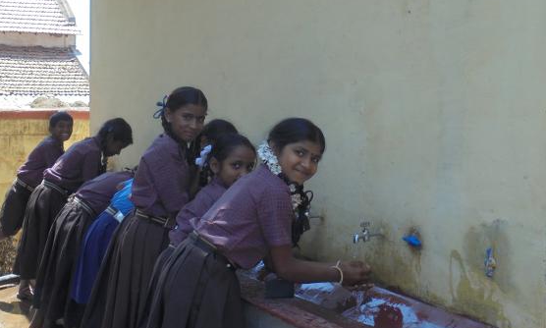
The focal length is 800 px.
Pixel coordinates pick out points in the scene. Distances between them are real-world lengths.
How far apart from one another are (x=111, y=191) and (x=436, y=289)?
239cm

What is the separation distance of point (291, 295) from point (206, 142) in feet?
3.68

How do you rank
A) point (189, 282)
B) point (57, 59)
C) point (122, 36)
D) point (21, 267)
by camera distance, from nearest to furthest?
point (189, 282) < point (21, 267) < point (122, 36) < point (57, 59)

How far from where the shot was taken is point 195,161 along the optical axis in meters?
4.12

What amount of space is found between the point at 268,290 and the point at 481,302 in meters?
0.92

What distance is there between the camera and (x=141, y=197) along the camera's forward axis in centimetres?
409

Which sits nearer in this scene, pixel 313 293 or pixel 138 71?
pixel 313 293

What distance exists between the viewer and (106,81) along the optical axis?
25.4ft

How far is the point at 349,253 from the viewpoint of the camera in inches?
163

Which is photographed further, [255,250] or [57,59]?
[57,59]

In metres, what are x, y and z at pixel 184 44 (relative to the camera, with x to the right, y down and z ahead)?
(-0.67, -0.90, 6.00)

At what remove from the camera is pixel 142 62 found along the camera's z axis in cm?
683

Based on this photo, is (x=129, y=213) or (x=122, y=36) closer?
(x=129, y=213)

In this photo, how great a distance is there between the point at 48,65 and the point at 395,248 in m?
13.6

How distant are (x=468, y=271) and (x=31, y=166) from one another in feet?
14.9

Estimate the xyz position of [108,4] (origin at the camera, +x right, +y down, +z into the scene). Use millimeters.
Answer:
(-1584, -1536, 7637)

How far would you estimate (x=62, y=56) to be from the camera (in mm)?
16948

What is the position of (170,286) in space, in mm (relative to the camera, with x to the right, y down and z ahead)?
(-418, 497, 3234)

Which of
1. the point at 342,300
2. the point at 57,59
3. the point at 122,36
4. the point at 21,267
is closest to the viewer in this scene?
the point at 342,300

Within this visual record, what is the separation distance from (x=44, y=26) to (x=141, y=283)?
1433cm

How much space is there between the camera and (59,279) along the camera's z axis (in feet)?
16.4

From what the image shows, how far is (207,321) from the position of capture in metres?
3.18

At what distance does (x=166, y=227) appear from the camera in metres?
4.15
